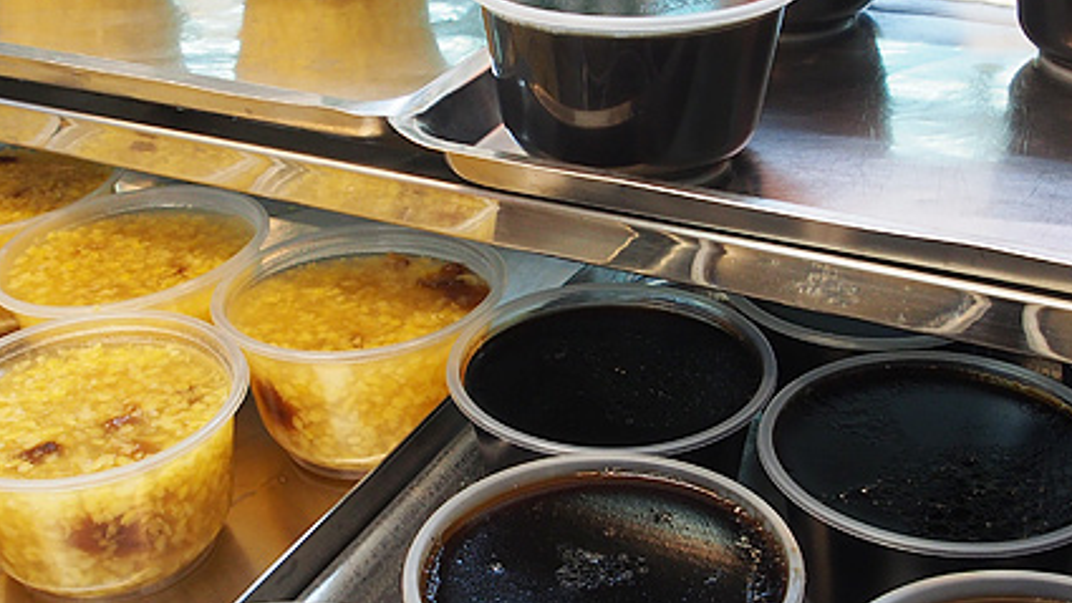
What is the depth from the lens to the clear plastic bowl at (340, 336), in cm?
71.8
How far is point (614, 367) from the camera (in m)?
0.684
